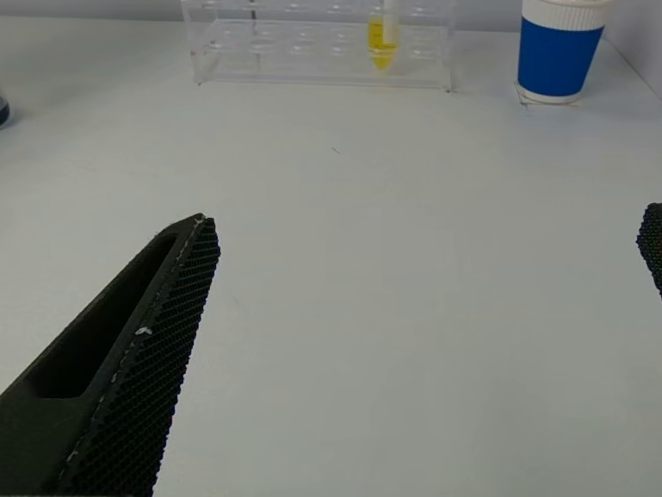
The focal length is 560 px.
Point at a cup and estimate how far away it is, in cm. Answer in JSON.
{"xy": [563, 21], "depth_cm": 45.0}
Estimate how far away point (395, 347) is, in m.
0.279
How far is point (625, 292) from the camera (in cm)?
31.5
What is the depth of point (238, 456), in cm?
23.1
